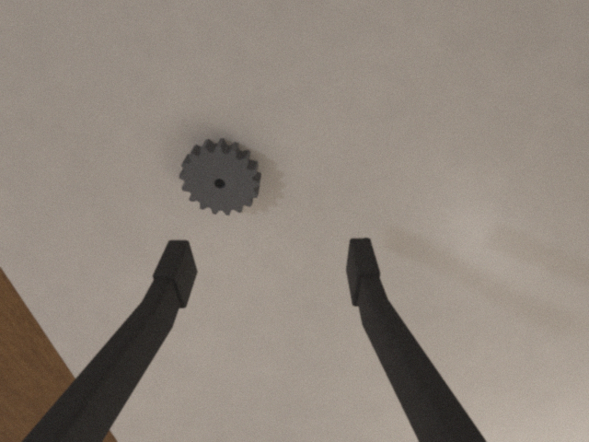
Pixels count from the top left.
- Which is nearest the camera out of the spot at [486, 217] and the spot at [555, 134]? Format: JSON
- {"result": "spot at [555, 134]"}
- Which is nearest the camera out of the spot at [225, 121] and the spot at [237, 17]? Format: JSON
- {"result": "spot at [237, 17]"}
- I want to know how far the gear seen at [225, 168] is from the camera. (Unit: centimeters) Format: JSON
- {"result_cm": 17.7}
